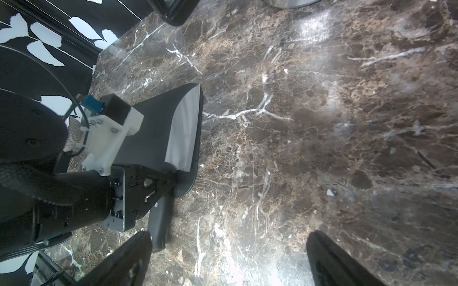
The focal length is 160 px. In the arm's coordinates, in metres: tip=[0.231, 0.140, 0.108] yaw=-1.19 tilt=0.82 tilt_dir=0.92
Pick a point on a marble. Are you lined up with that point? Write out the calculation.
Marble: pixel (328, 81)
Going straight down, the gripper lands at: (272, 210)
Error right in the image ~ 0.071 m
Error up in the image ~ 0.141 m
Image right, in the arm's axes = (cos(yaw), sin(yaw)) = (cos(-1.19), sin(-1.19)) = (0.372, -0.928)
Image up, in the arm's axes = (-sin(yaw), cos(yaw)) = (0.928, 0.372)
Move = error right * image right + error up * image up = 0.071 * (0.372, -0.928) + 0.141 * (0.928, 0.372) = (0.157, -0.013) m
Target = tip + move = (0.231, 0.140) + (0.157, -0.013) = (0.388, 0.127) m
Length of the move = sqrt(0.157**2 + (-0.013)**2) = 0.158 m
Lined up (within 0.02 m)? 0.158 >= 0.02, so no
